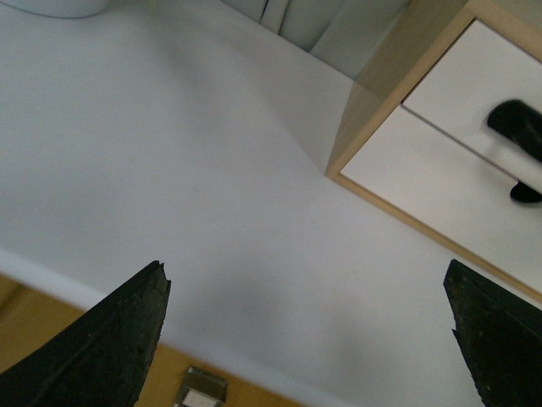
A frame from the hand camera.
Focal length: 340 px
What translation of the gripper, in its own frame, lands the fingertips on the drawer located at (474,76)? 15.0 cm right, then 2.5 cm up, then 19.9 cm forward
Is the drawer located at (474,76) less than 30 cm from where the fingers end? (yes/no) yes
